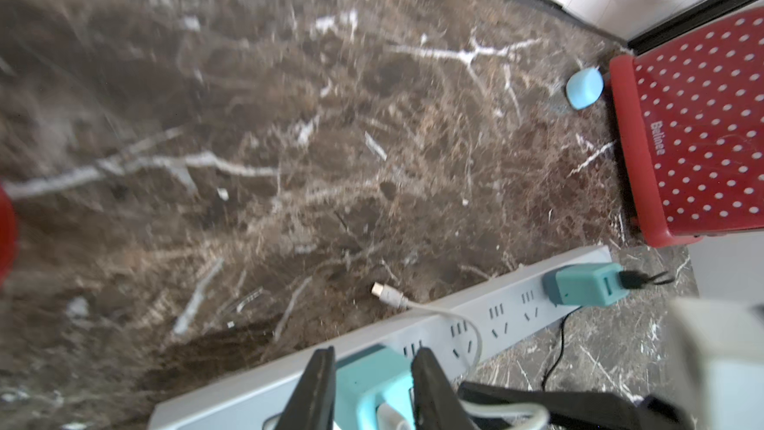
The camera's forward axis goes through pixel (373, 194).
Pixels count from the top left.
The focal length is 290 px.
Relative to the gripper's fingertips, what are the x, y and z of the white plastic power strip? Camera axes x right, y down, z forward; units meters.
(-0.075, 0.047, 0.039)

